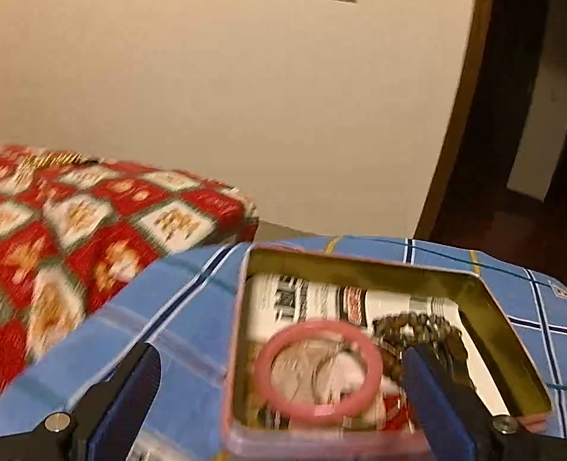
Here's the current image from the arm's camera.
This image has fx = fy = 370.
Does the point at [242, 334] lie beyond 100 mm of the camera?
yes
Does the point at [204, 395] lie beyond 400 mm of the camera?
no
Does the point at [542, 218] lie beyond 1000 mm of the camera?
yes
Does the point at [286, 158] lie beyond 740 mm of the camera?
yes
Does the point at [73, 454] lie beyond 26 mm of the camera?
yes
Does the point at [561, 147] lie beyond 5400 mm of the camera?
no
